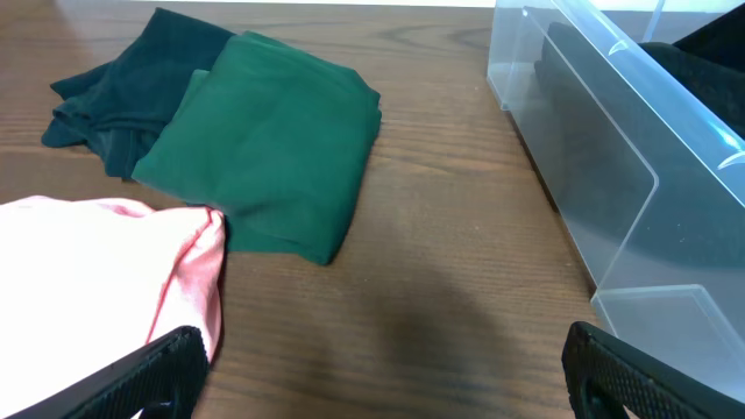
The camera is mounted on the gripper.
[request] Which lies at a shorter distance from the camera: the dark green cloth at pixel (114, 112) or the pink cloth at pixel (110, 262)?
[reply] The pink cloth
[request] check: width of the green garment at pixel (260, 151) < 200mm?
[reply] Yep
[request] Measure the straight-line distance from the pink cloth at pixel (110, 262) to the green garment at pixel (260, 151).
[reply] About 10.2cm
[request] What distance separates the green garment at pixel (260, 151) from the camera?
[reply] About 23.8cm
